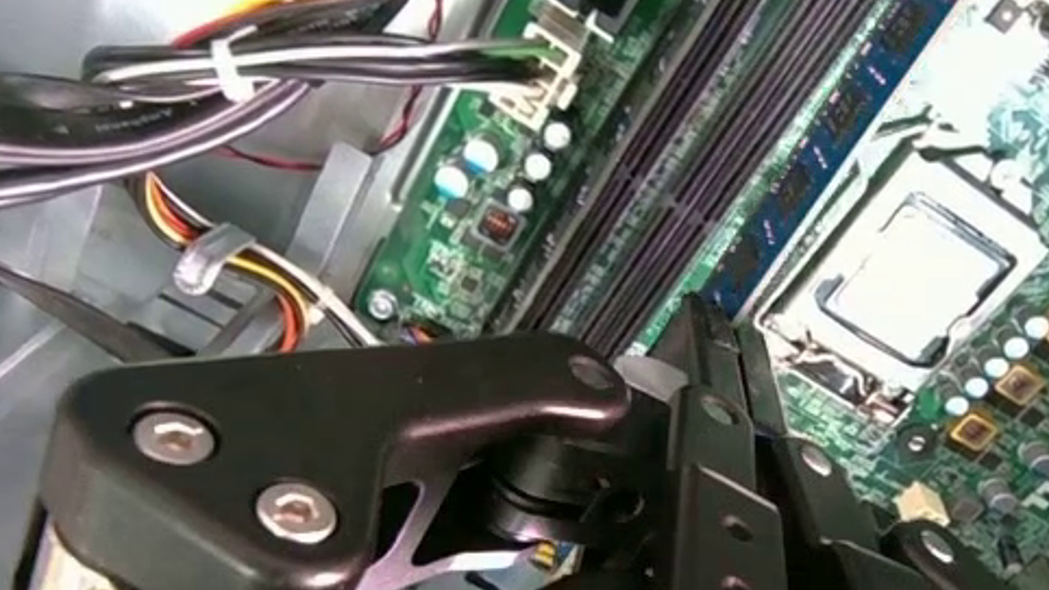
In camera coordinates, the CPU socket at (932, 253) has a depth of 0.214m.
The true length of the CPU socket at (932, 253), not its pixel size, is 0.065m.
